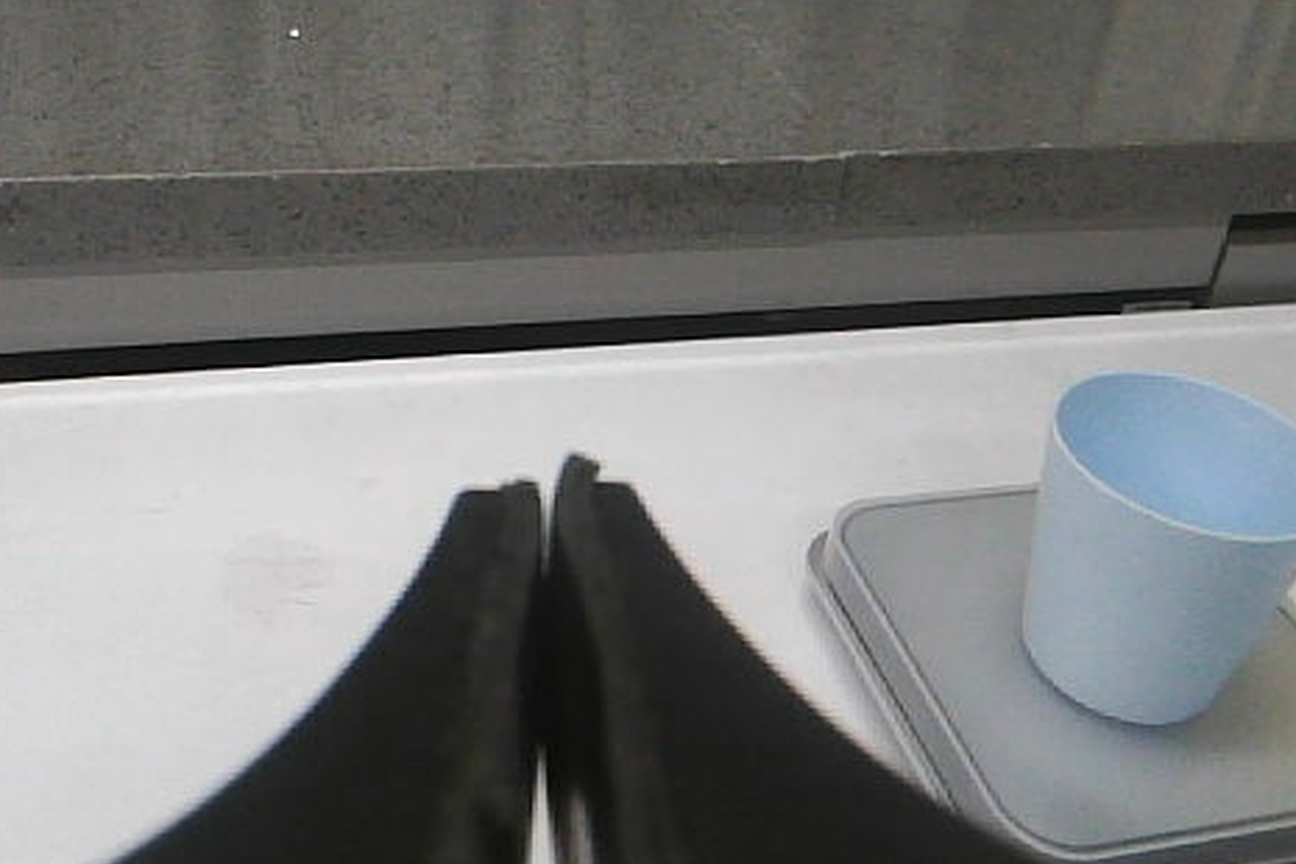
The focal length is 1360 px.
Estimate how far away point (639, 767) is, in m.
0.075
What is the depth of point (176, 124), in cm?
58.3
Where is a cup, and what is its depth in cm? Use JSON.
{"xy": [1144, 514], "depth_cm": 35.2}
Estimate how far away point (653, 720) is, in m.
0.079
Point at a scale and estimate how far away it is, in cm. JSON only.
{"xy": [1261, 829], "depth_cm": 37.4}
